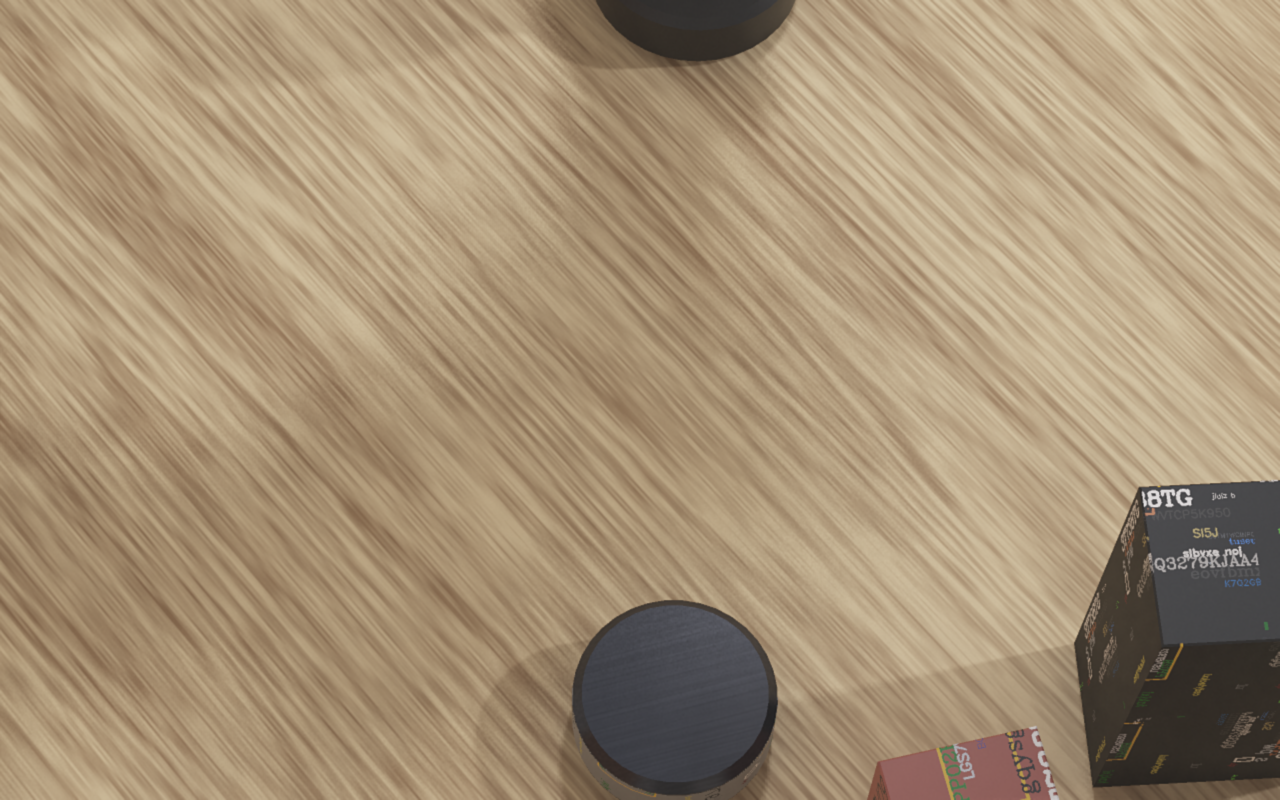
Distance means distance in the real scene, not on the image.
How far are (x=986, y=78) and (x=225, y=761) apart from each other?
1.555 feet

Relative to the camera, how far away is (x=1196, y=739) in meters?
1.217

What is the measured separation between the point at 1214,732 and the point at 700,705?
20.7 cm

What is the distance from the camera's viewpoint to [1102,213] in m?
1.385

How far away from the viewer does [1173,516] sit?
3.732 ft

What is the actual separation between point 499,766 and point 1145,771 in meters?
0.268

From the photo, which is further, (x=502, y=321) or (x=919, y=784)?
(x=502, y=321)

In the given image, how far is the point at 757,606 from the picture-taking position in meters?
1.300

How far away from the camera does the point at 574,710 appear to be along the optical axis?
1.246 m

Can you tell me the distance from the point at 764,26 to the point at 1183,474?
28.4 cm

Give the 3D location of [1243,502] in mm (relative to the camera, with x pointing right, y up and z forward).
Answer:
(227, -39, 1140)

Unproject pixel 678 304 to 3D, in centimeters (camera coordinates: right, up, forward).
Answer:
(1.7, 4.3, 136.1)

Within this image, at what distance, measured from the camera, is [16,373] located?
4.400ft

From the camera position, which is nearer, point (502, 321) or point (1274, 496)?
point (1274, 496)

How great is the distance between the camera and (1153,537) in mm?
1134

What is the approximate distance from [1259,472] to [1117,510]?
6.6cm

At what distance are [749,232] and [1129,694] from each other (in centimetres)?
30.9

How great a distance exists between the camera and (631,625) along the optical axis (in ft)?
4.127

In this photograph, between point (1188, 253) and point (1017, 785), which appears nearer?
point (1017, 785)

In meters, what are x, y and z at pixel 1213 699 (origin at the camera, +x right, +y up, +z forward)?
(0.222, -0.116, 1.173)

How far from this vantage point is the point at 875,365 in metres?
1.350
